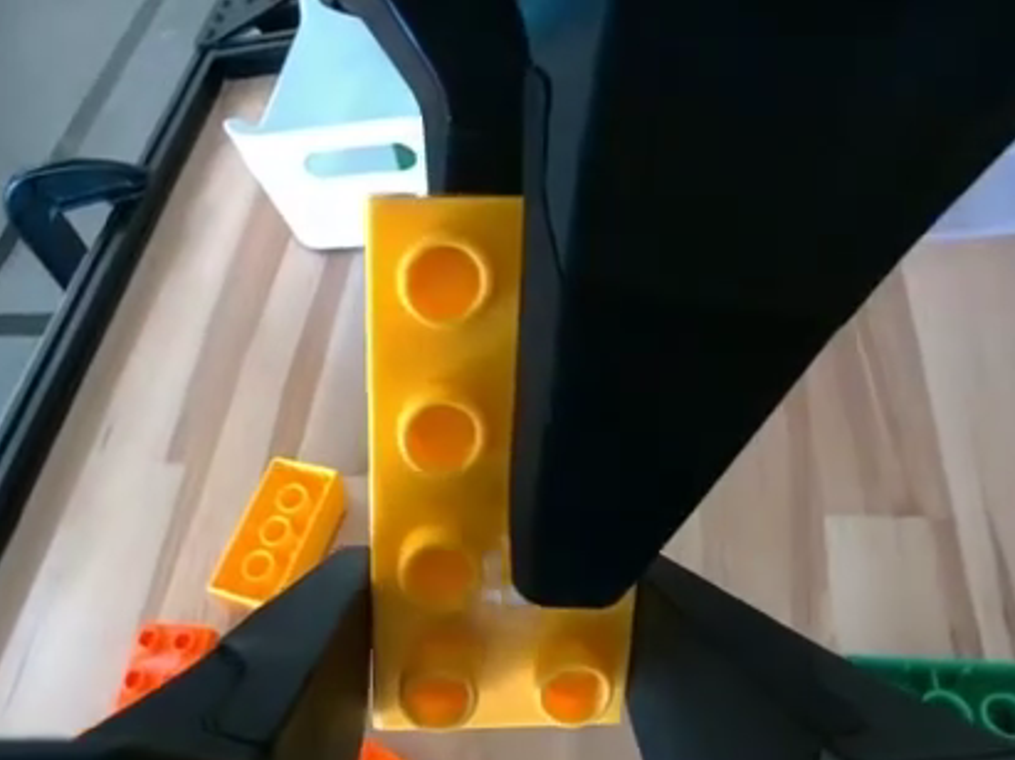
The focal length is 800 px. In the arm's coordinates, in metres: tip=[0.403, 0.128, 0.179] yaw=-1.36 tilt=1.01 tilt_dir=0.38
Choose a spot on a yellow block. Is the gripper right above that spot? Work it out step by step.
Yellow block: at (490, 662)
Where the gripper would land: (501, 588)
Gap right in the picture ≈ -0.001 m
Gap up in the picture ≈ -0.012 m
Picture right, in the arm's axes = (cos(yaw), sin(yaw)) = (cos(-1.36), sin(-1.36)) = (0.209, -0.978)
Picture up, in the arm's axes = (-sin(yaw), cos(yaw)) = (0.978, 0.209)
Move = gap right · picture right + gap up · picture up = -0.001 · (0.209, -0.978) + (-0.012) · (0.978, 0.209) = (-0.012, -0.002) m
Goal = tip + move = (0.403, 0.128) + (-0.012, -0.002) = (0.391, 0.126) m
Length of the move = √((-0.012)² + (-0.002)²) = 0.012 m
Lined up (within 0.02 m)? 0.012 < 0.02, so yes
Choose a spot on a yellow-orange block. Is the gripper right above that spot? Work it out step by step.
Yellow-orange block: at (287, 526)
Where the gripper would land: (501, 588)
Gap right in the picture ≈ -0.113 m
Gap up in the picture ≈ 0.119 m
Picture right, in the arm's axes = (cos(yaw), sin(yaw)) = (cos(-1.36), sin(-1.36)) = (0.209, -0.978)
Picture up, in the arm's axes = (-sin(yaw), cos(yaw)) = (0.978, 0.209)
Move = gap right · picture right + gap up · picture up = -0.113 · (0.209, -0.978) + 0.119 · (0.978, 0.209) = (0.093, 0.135) m
Goal = tip + move = (0.403, 0.128) + (0.093, 0.135) = (0.496, 0.263) m
Length of the move = √(0.093² + 0.135²) = 0.164 m
Lined up (within 0.02 m)? 0.164 ≥ 0.02, so no
